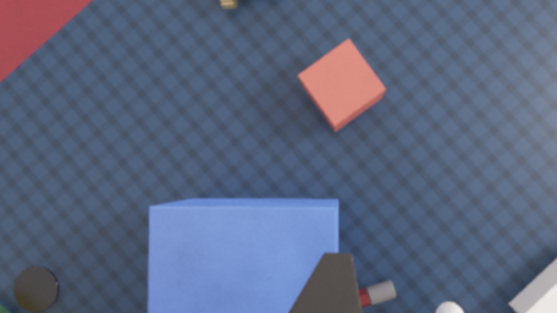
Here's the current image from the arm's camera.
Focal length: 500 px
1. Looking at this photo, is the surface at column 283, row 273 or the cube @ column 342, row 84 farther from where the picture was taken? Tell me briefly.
The cube @ column 342, row 84 is the farther one.
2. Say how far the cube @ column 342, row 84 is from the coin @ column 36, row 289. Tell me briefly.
That's roughly 209 mm.
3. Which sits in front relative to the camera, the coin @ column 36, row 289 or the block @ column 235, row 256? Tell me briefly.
The block sits closer.
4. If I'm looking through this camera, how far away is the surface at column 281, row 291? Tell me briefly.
The camera is 217 mm from the surface at column 281, row 291.
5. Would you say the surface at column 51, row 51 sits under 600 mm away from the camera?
yep
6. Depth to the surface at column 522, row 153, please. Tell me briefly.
The camera is 270 mm from the surface at column 522, row 153.
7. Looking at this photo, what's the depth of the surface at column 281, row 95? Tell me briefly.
Somewhere near 288 mm.
